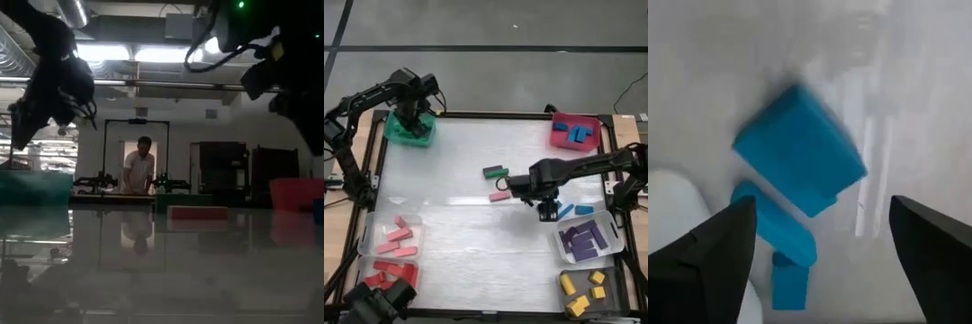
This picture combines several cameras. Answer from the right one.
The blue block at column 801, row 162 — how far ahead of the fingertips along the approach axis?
About 6.2 cm.
